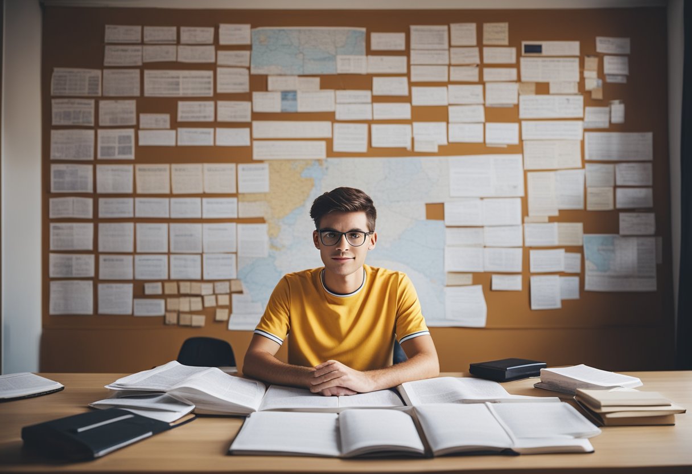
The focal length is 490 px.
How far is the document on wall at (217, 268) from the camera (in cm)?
297.1
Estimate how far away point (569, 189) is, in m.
3.01
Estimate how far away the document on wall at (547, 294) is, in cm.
300.4
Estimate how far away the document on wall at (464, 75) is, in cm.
301.2
